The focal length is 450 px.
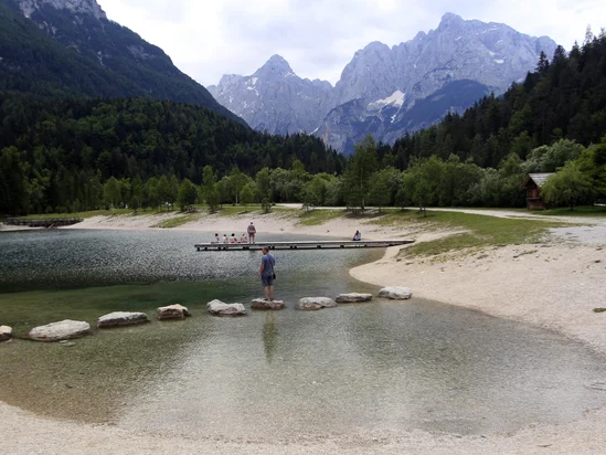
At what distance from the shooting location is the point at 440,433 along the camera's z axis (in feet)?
35.1

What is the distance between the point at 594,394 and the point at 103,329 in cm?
2030

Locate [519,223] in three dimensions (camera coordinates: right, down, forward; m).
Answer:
(22.14, -0.37, 46.75)

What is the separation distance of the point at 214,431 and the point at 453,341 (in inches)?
444

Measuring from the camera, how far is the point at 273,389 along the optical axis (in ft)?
45.6

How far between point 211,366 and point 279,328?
19.1 ft

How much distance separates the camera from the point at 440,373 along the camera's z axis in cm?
1494

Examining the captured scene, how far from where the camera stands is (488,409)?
12093mm

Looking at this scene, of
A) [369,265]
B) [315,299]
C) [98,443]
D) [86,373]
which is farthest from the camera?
[369,265]

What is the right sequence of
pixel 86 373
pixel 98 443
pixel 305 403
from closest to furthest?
pixel 98 443, pixel 305 403, pixel 86 373

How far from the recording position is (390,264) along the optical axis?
4009 centimetres

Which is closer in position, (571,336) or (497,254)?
(571,336)

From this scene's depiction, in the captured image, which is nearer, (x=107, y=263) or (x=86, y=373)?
(x=86, y=373)

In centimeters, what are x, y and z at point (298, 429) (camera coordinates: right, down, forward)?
(-12, 500, 1112)

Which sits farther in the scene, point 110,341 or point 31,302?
point 31,302

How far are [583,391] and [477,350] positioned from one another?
178 inches

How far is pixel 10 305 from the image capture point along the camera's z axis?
28.7m

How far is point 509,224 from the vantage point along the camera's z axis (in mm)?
46938

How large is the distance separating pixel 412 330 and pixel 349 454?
37.8 ft

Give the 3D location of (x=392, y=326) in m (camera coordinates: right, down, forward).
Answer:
(4.22, 4.69, 21.39)

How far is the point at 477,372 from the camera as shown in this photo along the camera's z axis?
49.1ft

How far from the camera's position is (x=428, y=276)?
3234 centimetres

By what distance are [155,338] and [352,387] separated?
1044 cm
